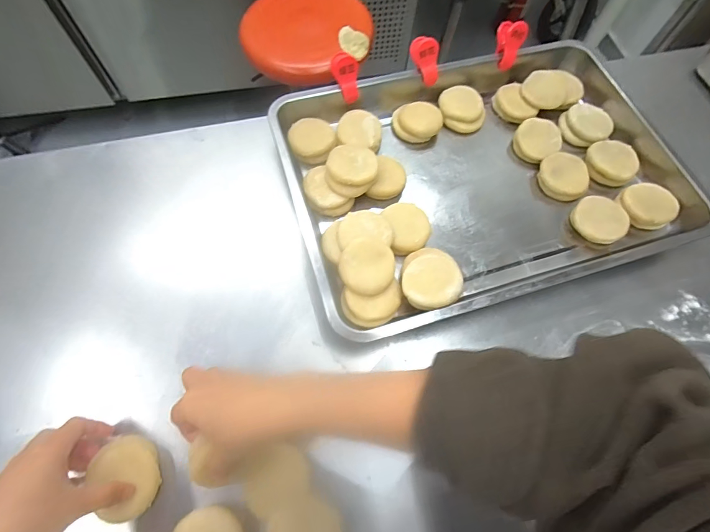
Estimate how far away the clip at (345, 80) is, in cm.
50.9
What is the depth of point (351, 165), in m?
0.47
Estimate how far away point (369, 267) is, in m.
0.42
